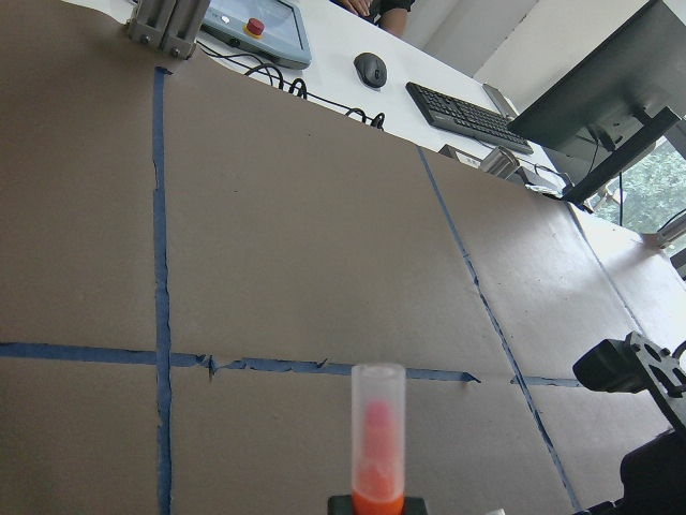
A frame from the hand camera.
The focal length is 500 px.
camera depth of pixel (271, 211):
50 cm
camera depth of pixel (200, 484):
31 cm
camera depth of pixel (73, 156):
40 cm
camera depth of pixel (309, 340):
42 cm
camera depth of pixel (583, 252):
91 cm
camera depth of pixel (364, 214):
59 cm
